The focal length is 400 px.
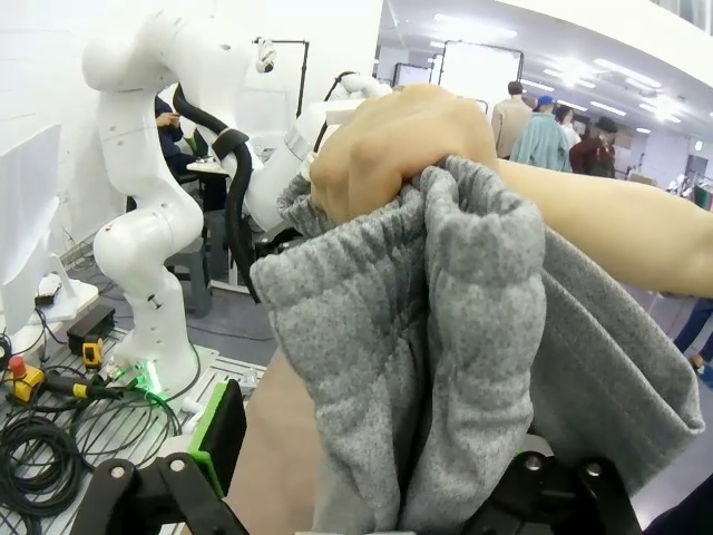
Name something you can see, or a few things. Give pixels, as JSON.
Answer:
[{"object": "cloth", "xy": [446, 336]}]

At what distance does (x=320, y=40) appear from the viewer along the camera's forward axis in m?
3.558

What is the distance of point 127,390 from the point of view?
2.267ft

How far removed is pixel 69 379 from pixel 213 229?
2.042 meters

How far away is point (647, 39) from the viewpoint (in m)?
2.762

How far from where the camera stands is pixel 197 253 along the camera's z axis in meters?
2.143

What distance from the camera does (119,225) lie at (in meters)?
0.586

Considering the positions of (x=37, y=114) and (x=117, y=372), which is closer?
(x=117, y=372)

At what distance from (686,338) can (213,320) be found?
3.524 metres

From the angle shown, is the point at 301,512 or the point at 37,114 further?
the point at 37,114

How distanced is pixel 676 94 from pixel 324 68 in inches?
191.59

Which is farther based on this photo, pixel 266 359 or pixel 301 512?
pixel 266 359

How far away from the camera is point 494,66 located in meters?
3.939

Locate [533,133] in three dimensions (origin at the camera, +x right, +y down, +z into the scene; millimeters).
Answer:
(1666, -1381, 3384)

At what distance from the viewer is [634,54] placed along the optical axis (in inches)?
123.69

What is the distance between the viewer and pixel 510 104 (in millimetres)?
3753

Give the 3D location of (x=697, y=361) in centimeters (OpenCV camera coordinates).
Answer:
(276.2, 66.5, 236.1)

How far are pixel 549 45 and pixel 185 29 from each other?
5483 mm
